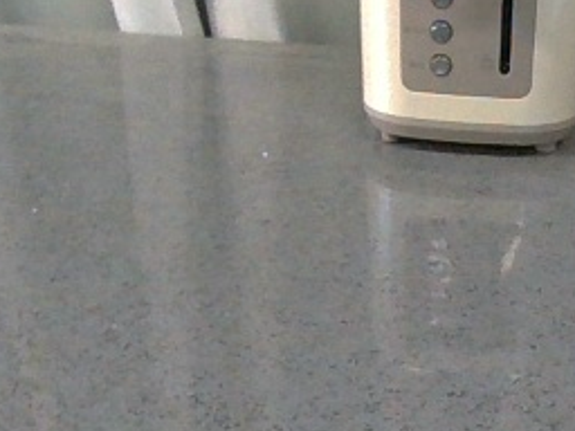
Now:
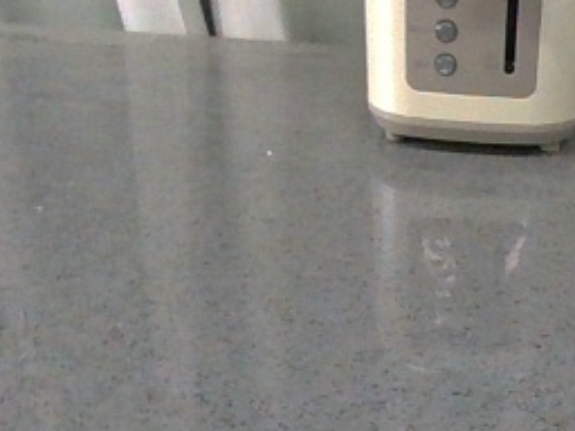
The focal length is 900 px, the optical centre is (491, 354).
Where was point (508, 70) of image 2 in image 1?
[503, 71]
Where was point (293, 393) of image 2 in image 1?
[287, 395]
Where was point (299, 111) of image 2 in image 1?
[295, 111]
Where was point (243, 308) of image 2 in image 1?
[238, 309]
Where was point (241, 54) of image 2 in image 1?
[237, 55]
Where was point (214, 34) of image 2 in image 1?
[210, 35]
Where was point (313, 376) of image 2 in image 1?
[307, 377]
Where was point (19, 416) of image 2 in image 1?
[13, 418]
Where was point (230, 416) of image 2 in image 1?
[224, 418]
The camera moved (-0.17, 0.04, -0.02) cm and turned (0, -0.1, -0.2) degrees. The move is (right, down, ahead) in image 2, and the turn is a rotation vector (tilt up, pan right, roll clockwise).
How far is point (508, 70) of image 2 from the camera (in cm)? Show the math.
In image 1: (503, 71)
Lens distortion: small
With the camera's turn undone = (503, 71) rotated by (0, 0.1, 0.2) degrees = (506, 71)
Disparity in x = 506 - 508 = -2 px, too small to triangulate
Depth ≈ 56.1 cm
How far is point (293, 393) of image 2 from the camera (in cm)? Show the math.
In image 1: (287, 395)
Lens distortion: small
With the camera's turn undone = (287, 395) rotated by (0, 0.1, 0.2) degrees = (289, 394)
Disparity in x = 289 - 293 = -4 px, too small to triangulate
Depth ≈ 36.8 cm
